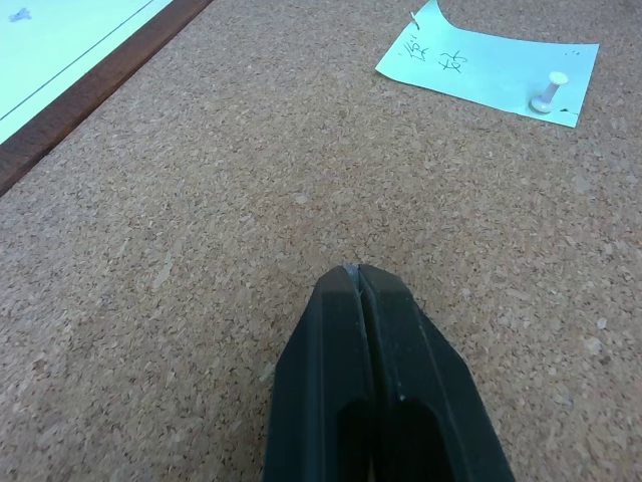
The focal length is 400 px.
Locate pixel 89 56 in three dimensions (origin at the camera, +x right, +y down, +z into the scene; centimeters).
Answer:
(-12.1, -9.9, 20.5)

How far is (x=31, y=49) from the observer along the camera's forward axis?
0.697ft

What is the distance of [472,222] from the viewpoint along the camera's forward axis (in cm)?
11.5

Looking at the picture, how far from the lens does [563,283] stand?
0.337 feet

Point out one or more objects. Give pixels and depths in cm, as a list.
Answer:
- white pin (544, 97): 14.1 cm

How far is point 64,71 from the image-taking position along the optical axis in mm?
198

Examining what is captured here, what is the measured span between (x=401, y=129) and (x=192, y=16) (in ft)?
0.424

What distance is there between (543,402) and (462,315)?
2.5 centimetres

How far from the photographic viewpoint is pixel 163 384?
0.306 ft

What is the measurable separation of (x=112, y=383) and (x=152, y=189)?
62 mm

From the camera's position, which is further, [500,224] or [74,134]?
[74,134]

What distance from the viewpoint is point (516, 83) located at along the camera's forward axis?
151mm

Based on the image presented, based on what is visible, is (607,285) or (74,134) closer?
(607,285)

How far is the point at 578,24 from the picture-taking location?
17.5cm

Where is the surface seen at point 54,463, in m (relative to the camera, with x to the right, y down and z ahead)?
(-0.057, 0.047, 0.085)

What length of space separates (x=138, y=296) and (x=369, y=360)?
2.81 inches

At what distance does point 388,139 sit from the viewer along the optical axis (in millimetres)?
137

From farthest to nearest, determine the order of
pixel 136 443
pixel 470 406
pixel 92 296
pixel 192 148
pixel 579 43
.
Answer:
pixel 579 43 > pixel 192 148 > pixel 92 296 > pixel 136 443 > pixel 470 406
